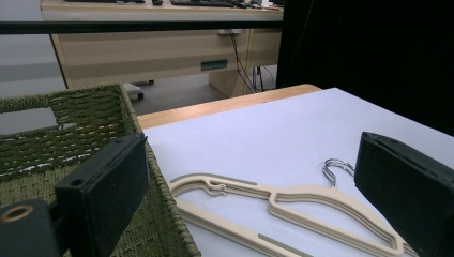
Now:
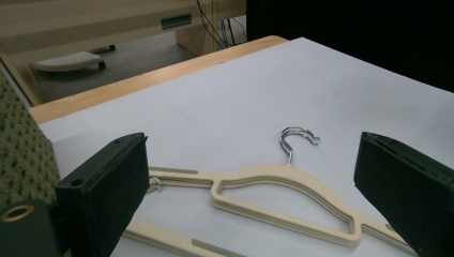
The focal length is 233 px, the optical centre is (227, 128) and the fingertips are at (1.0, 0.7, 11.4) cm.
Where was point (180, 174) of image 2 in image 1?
[242, 183]
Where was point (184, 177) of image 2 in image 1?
[246, 186]
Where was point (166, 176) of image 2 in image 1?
[231, 184]
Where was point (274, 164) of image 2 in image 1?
[321, 186]
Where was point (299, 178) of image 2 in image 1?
[343, 199]
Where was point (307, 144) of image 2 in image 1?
[347, 175]
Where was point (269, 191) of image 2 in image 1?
[316, 208]
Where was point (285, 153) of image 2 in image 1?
[328, 180]
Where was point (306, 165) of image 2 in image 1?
[348, 191]
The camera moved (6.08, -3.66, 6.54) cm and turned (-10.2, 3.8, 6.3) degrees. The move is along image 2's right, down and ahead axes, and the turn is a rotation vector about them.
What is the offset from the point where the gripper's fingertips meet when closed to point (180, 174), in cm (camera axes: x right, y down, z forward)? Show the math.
In image 1: (242, 183)
Lens distortion: small
With the camera's turn undone = (242, 183) rotated by (10.2, -3.8, -6.3) degrees = (230, 139)
Shift in x = 230 − 180 = 50 px
Pixels from centre = 230 − 227 = 3 px
Depth = (focal length × move right − pixels from centre × move ahead) / shift = (233 × 6.08 − 3 × 6.54) / 50 = (1416.64 − 19.62) / 50 = 1397.02 / 50 = 27.9 cm
Right of the camera = (x − centre x) × depth / focal length = (180 − 227) × 27.9 / 233 = -5.6 cm
Down from the camera = (y − centre y) × depth / focal length = (174 − 128) × 27.9 / 233 = 5.5 cm
From the fingertips = (right, down, depth) − fingertips = (-5.6, 5.5, 27.9) − (1.0, 0.7, 11.4) = (-6.6, 4.8, 16.5) cm
Between the fingers? no
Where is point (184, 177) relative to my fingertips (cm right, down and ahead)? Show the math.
In image 1: (246, 186)
Lens distortion: small
With the camera's turn undone = (246, 186) rotated by (10.2, -3.8, -6.3) degrees = (234, 142)
Shift in x = 234 − 184 = 50 px
Pixels from centre = 234 − 227 = 7 px
Depth = (focal length × move right − pixels from centre × move ahead) / shift = (233 × 6.08 − 7 × 6.54) / 50 = (1416.64 − 45.78) / 50 = 1370.86 / 50 = 27.4 cm
Right of the camera = (x − centre x) × depth / focal length = (184 − 227) × 27.4 / 233 = -5.1 cm
Down from the camera = (y − centre y) × depth / focal length = (177 − 128) × 27.4 / 233 = 5.8 cm
From the fingertips = (right, down, depth) − fingertips = (-5.1, 5.8, 27.4) − (1.0, 0.7, 11.4) = (-6.1, 5.1, 16.0) cm
Between the fingers? no
